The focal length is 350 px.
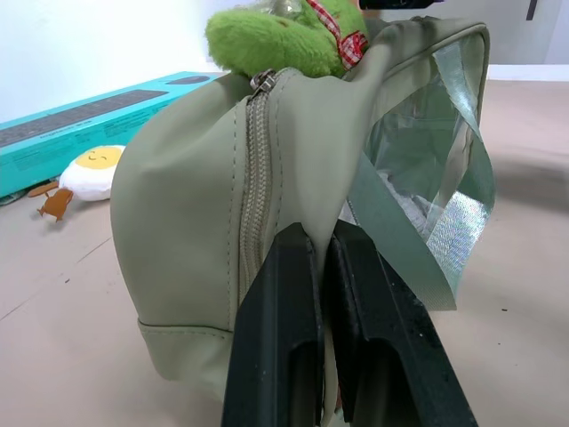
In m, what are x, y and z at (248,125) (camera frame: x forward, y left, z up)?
(0.102, 0.011, 0.026)

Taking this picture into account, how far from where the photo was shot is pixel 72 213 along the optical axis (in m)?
0.348

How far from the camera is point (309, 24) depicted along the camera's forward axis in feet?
0.402

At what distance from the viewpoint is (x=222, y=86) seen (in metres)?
0.117

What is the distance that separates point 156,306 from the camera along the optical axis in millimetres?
118

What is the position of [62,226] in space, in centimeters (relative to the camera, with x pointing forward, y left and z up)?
(33.1, 21.2, -1.1)

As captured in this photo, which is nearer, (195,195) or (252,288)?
(252,288)

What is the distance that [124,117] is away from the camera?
0.430 metres

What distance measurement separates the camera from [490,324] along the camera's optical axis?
0.187m

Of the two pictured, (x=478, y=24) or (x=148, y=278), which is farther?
(x=478, y=24)

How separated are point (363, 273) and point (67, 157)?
0.428 meters

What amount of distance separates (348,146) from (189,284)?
0.065 metres

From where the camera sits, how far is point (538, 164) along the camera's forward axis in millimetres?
324

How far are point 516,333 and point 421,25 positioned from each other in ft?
0.528

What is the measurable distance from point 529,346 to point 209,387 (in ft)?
0.524

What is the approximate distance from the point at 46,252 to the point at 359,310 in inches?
12.57

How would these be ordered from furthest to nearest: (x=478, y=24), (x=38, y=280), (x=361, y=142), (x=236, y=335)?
(x=38, y=280) → (x=478, y=24) → (x=361, y=142) → (x=236, y=335)

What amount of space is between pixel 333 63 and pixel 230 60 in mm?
36

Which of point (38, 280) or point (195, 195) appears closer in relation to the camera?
point (195, 195)

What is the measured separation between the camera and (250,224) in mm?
103

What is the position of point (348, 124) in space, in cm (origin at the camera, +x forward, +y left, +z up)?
(9.6, -1.7, 2.5)

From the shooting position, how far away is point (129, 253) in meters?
0.112

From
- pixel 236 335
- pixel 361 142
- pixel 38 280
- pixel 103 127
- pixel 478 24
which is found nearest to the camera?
pixel 236 335
